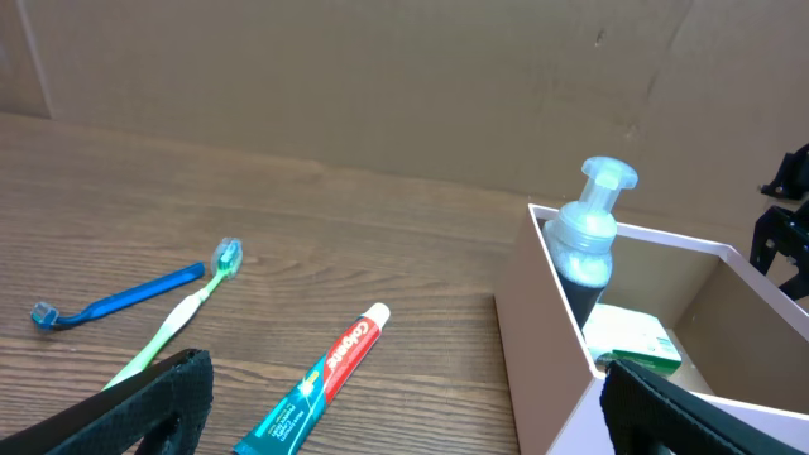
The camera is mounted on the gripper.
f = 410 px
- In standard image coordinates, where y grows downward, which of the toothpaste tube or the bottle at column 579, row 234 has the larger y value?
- the toothpaste tube
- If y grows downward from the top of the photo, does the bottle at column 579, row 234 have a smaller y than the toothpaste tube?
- yes
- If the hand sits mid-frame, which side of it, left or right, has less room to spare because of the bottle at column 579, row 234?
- right
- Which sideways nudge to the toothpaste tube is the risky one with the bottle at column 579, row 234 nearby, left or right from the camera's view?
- right
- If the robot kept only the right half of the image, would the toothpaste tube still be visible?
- no
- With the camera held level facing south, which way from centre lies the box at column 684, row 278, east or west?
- west
